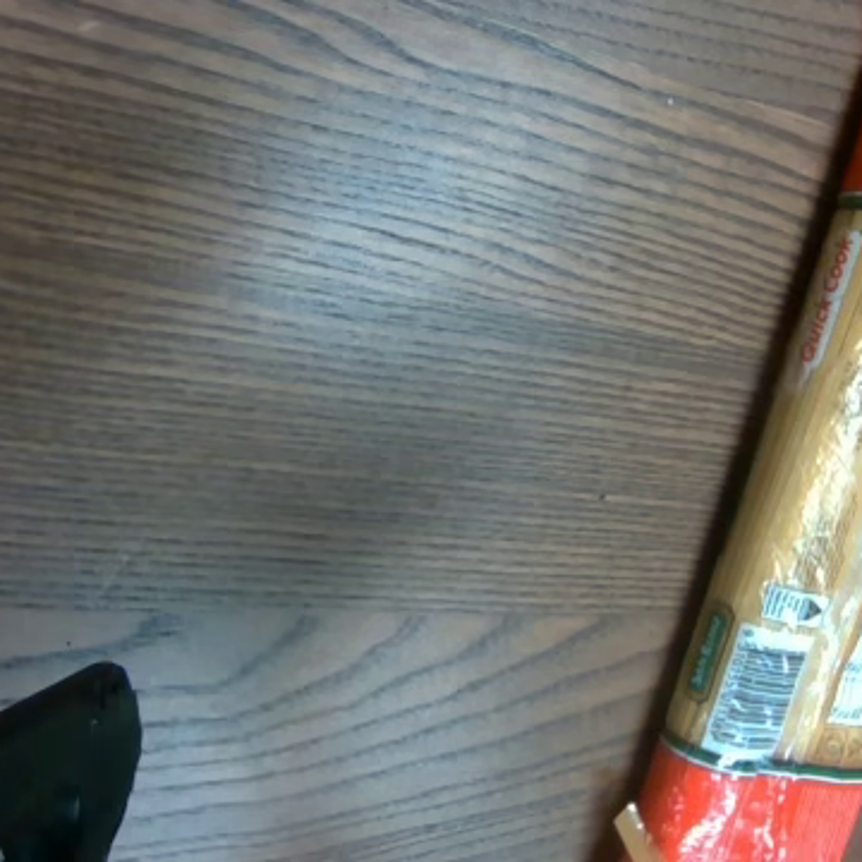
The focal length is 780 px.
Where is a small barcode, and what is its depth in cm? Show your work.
Position in the image: (765, 669)
Edge pixels: (736, 754), (776, 634)
Apparent size = sqrt((776 - 736)**2 + (754 - 634)**2) = 126 px
Actual size ~ 4.2 cm
Depth = focal length * actual size / apparent size = 780 * 4.2 / 126 = 26.0 cm
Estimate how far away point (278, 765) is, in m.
0.223
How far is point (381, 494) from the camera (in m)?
0.216
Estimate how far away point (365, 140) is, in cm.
19.4
